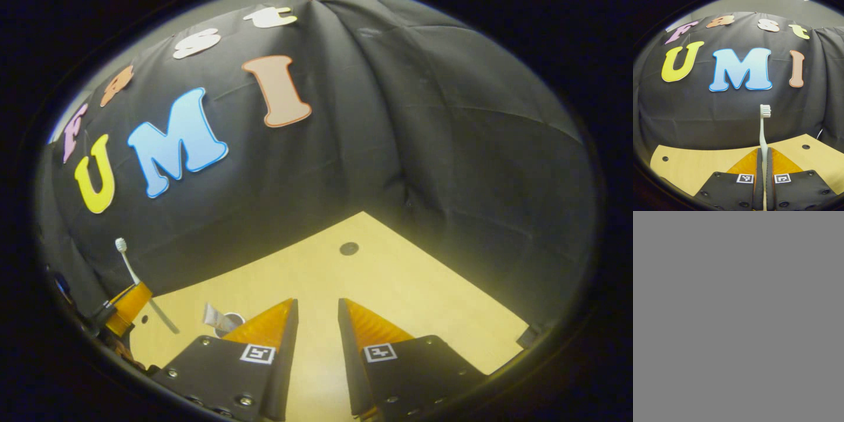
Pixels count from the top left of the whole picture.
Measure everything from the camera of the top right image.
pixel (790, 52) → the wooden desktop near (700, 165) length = 105.8 cm
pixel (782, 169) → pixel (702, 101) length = 58.9 cm
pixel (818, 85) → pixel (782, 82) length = 40.4 cm
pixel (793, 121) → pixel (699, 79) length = 79.1 cm
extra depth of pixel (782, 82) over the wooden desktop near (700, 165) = 21.5 cm
